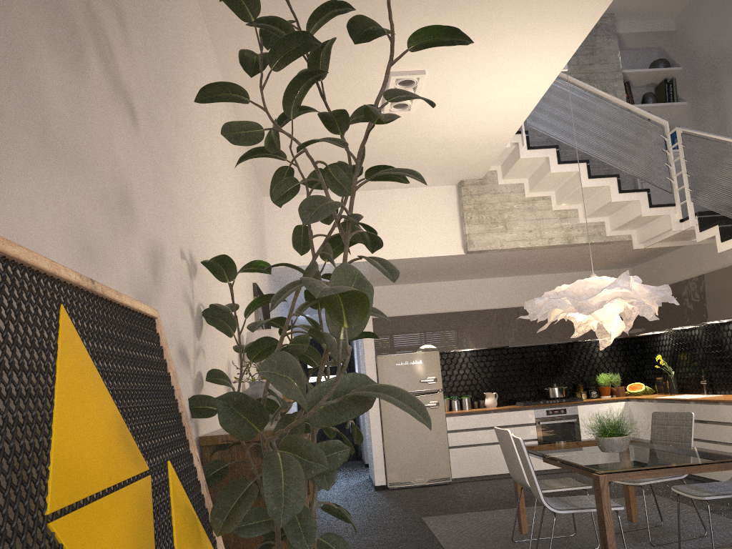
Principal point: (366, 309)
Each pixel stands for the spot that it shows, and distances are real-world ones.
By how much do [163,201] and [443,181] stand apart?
5.15 metres

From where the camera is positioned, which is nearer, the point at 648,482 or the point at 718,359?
the point at 648,482

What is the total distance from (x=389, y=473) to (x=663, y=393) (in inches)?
148

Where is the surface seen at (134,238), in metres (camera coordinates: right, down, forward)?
(-0.72, -0.22, 1.97)

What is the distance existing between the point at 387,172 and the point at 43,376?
1076mm

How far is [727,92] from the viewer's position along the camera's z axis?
22.6ft

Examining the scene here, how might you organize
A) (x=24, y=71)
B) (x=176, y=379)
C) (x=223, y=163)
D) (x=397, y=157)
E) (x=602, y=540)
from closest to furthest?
(x=24, y=71) → (x=176, y=379) → (x=602, y=540) → (x=223, y=163) → (x=397, y=157)

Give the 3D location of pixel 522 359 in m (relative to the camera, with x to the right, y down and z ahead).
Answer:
(2.23, 0.71, 9.02)

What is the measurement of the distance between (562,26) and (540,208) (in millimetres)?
3180

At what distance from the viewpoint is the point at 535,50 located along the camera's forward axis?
14.5ft

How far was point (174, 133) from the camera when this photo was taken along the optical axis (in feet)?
8.75

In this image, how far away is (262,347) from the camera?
2.80m

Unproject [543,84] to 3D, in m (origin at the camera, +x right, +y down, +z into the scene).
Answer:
(1.39, -1.76, 4.96)

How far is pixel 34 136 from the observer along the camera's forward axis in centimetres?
131

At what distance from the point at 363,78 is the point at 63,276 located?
381cm

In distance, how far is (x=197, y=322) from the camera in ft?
9.41

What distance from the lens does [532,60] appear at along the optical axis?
4.56 m

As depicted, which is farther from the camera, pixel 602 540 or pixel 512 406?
pixel 512 406

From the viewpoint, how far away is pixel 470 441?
8.25 meters

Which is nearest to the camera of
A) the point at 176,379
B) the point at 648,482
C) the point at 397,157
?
the point at 176,379

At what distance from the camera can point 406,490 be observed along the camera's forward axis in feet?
25.8

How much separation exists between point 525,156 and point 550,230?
3.73ft

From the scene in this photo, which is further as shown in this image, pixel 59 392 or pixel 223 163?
pixel 223 163
